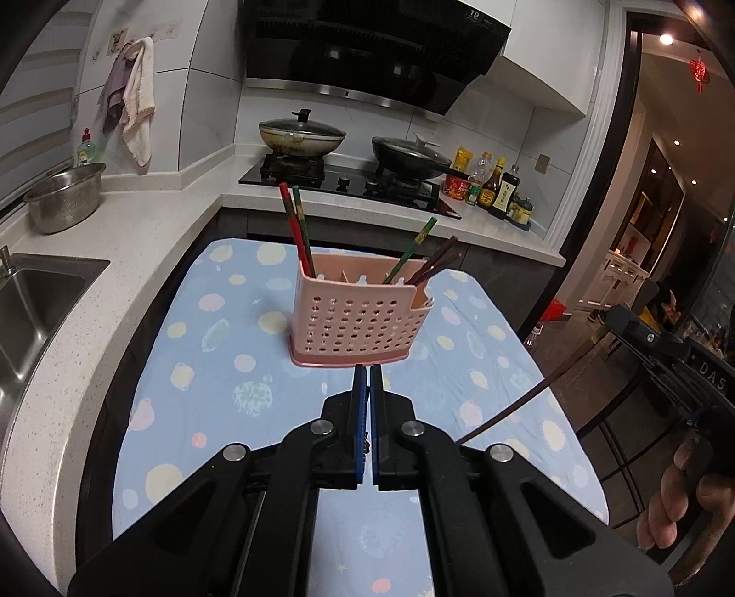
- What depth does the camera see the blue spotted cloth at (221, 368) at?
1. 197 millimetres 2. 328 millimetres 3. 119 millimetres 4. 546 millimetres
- 2
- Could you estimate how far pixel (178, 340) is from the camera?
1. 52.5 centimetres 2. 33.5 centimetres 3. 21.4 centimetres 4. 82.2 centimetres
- 2
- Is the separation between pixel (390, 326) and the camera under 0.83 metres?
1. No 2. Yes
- 2
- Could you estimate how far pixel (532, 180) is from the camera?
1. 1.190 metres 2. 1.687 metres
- 1
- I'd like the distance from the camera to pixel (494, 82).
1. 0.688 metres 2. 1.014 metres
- 2
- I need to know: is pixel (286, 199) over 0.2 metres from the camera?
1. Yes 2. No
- 1
